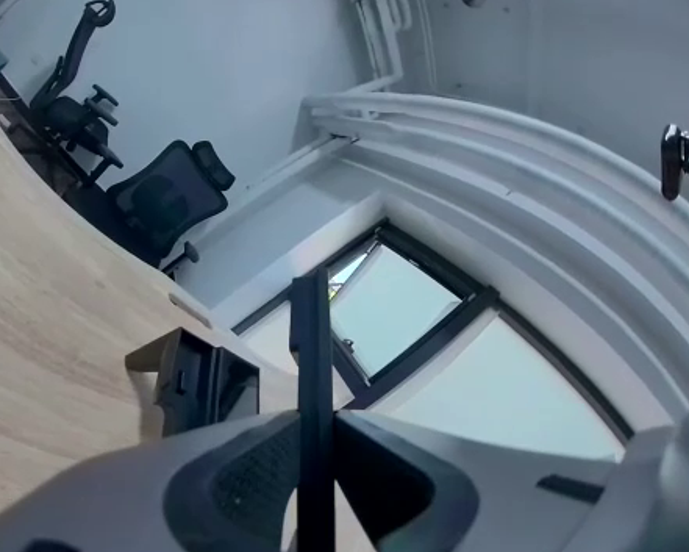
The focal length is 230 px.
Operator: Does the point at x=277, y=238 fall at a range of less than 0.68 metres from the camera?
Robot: Nope
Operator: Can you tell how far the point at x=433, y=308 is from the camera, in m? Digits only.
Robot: 1.41
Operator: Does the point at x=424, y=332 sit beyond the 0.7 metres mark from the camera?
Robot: Yep
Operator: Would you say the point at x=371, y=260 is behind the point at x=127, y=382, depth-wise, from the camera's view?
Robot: Yep
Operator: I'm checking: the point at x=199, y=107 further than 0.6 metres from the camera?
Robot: Yep
